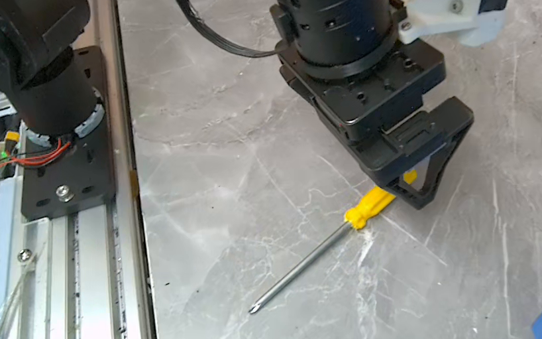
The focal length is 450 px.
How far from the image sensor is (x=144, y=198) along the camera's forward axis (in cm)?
37.7

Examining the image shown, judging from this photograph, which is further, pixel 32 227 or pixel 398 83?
pixel 32 227

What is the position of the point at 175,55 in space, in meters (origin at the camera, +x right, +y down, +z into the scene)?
(-0.099, -0.114, 0.491)

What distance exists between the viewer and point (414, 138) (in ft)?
0.792

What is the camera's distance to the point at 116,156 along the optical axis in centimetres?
40.3

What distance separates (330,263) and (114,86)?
0.905ft

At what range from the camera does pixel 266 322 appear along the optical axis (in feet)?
0.981

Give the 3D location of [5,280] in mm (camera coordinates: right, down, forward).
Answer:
(-188, 75, 343)

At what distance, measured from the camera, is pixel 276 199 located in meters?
0.360

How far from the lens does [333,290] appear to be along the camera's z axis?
12.09 inches

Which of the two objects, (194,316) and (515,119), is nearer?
(194,316)

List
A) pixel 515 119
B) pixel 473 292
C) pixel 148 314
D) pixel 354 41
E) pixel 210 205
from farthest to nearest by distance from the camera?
1. pixel 515 119
2. pixel 210 205
3. pixel 148 314
4. pixel 473 292
5. pixel 354 41

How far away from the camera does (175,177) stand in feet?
1.266

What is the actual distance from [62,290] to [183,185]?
4.37 inches

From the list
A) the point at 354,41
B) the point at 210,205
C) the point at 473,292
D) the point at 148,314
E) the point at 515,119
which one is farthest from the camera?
the point at 515,119

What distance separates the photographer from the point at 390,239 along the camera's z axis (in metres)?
0.326

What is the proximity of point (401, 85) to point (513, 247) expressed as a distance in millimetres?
162

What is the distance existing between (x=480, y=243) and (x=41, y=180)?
34.8 cm

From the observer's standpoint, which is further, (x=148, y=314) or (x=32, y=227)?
(x=32, y=227)

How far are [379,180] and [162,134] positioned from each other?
0.238m

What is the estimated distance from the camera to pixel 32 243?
14.14 inches

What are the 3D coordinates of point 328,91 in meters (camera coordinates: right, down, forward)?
(0.033, -0.041, 0.249)

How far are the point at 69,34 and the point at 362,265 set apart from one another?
10.67 inches
